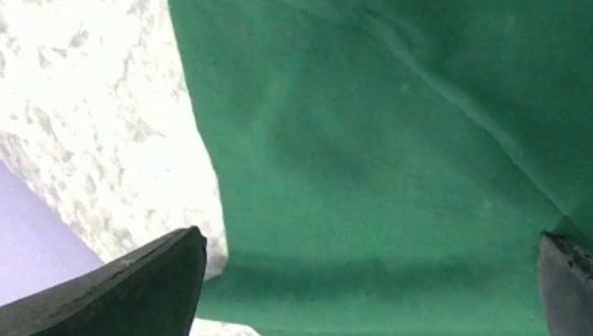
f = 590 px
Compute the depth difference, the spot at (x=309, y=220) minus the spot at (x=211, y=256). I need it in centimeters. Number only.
-6.4
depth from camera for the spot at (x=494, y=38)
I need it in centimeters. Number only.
11.3
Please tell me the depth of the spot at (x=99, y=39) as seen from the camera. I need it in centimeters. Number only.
20.6
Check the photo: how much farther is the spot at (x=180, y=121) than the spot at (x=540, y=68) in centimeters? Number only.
9.5
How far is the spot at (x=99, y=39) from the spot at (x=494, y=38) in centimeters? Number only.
14.0
